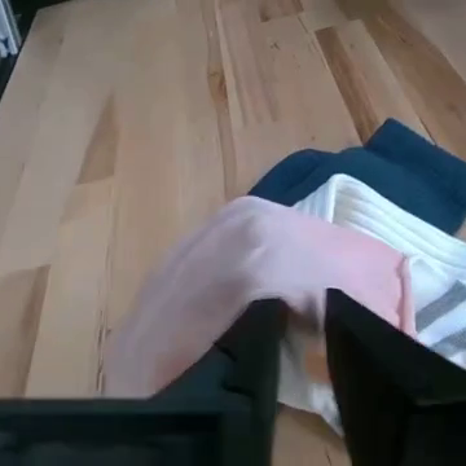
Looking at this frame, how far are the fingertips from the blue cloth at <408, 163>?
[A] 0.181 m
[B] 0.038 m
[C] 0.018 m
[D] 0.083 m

A

